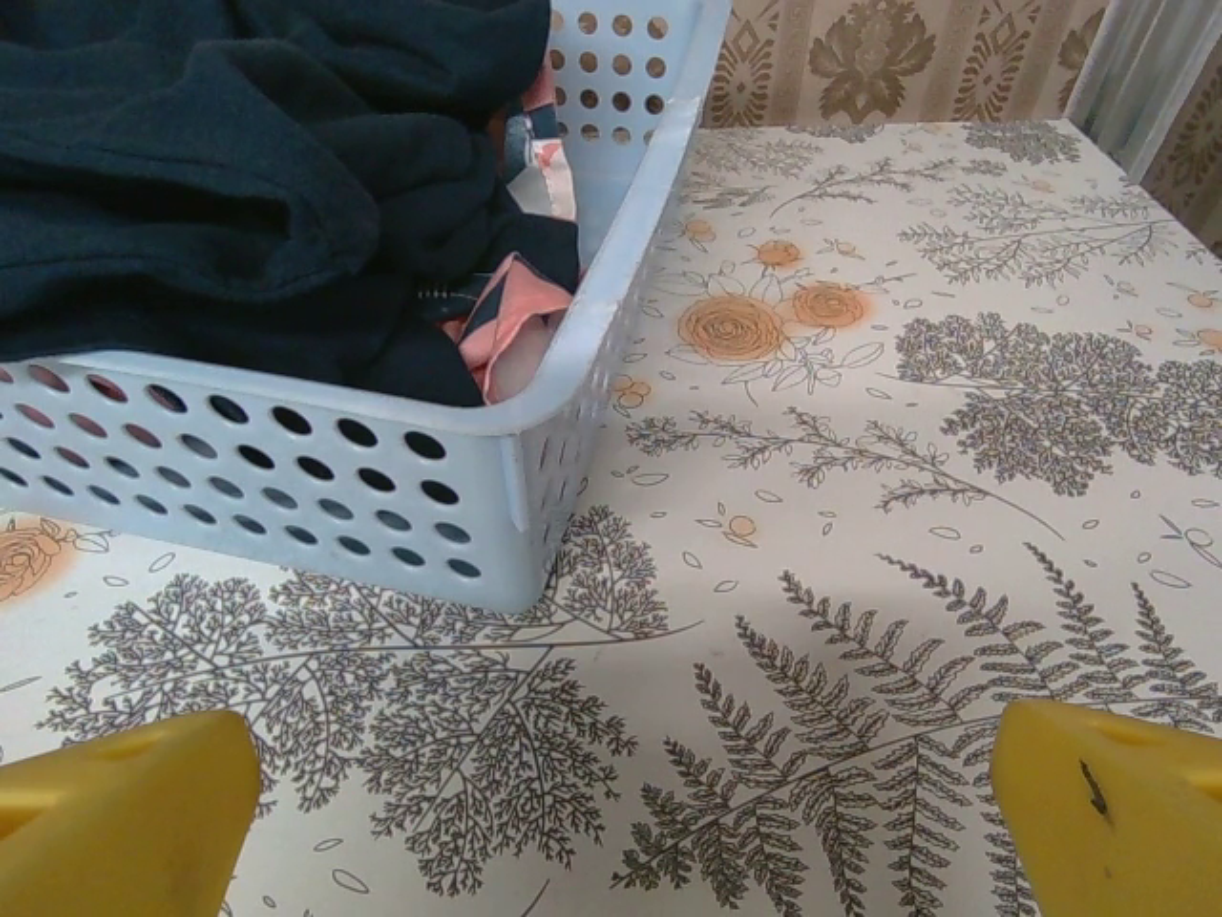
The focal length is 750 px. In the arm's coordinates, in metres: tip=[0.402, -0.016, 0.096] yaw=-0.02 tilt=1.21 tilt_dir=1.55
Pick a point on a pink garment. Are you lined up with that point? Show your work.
Pink garment: pixel (501, 314)
Going straight down, the gripper lands at: (629, 910)
Error right in the picture: about -0.033 m
Error up in the picture: about 0.139 m
Picture right, in the arm's axes = (cos(yaw), sin(yaw)) = (cos(-0.02), sin(-0.02)) = (1.000, -0.020)
Picture up, in the arm's axes = (-sin(yaw), cos(yaw)) = (0.020, 1.000)
Move = error right * picture right + error up * picture up = -0.033 * (1.000, -0.020) + 0.139 * (0.020, 1.000) = (-0.030, 0.140) m
New position = tip + move = (0.402, -0.016) + (-0.030, 0.140) = (0.372, 0.124) m
Distance to move = sqrt((-0.030)^2 + 0.140^2) = 0.143 m
Lined up (within 0.02 m)? 0.143 >= 0.02, so no
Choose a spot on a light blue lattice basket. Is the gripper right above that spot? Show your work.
Light blue lattice basket: pixel (289, 449)
Going straight down, the gripper lands at: (629, 910)
Error right in the picture: about -0.070 m
Error up in the picture: about 0.074 m
Picture right, in the arm's axes = (cos(yaw), sin(yaw)) = (cos(-0.02), sin(-0.02)) = (1.000, -0.020)
Picture up, in the arm's axes = (-sin(yaw), cos(yaw)) = (0.020, 1.000)
Move = error right * picture right + error up * picture up = -0.070 * (1.000, -0.020) + 0.074 * (0.020, 1.000) = (-0.069, 0.075) m
New position = tip + move = (0.402, -0.016) + (-0.069, 0.075) = (0.333, 0.059) m
Distance to move = sqrt((-0.069)^2 + 0.075^2) = 0.102 m
Lined up (within 0.02 m)? 0.102 >= 0.02, so no
